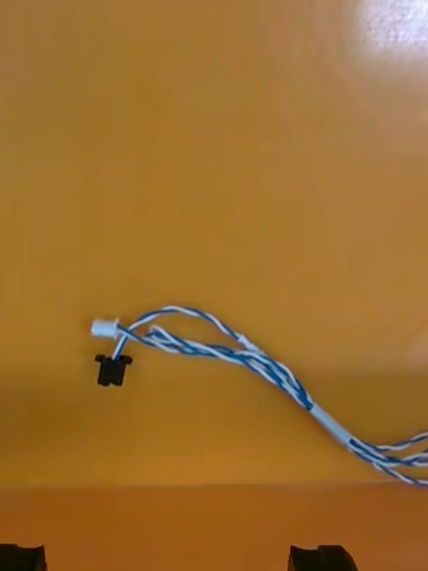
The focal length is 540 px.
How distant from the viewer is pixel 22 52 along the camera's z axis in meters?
0.15

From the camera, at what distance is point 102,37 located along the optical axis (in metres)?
0.15

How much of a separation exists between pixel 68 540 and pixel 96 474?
0.03 meters

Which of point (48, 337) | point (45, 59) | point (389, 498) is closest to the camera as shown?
point (45, 59)

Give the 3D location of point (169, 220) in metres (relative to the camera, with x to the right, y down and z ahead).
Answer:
(-0.014, -0.020, 0.169)

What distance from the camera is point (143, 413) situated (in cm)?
19.0

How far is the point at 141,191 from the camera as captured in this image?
166 mm

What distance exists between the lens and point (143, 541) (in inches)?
6.90

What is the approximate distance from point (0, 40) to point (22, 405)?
118 millimetres

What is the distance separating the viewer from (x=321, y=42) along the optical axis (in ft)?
0.52

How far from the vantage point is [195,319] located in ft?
0.59

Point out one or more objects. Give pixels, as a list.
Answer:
- twisted blue-and-white cable [263, 372]

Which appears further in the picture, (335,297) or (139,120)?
(335,297)

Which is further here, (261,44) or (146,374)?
(146,374)

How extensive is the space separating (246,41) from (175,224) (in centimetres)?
5.6

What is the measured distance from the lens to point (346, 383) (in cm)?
19.3

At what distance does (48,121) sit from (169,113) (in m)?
0.04

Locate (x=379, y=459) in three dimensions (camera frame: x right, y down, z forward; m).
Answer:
(0.061, 0.065, 0.202)
